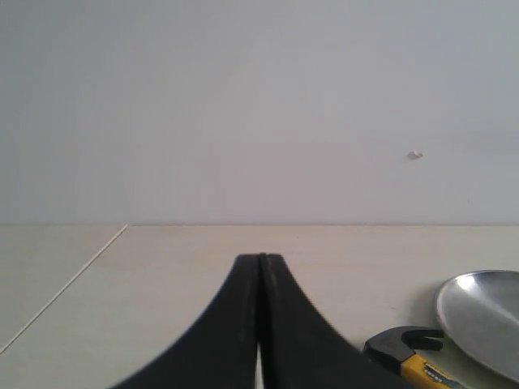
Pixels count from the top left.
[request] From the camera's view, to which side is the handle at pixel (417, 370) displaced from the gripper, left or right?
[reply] right
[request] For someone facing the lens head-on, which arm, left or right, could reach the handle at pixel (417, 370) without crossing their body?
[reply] left
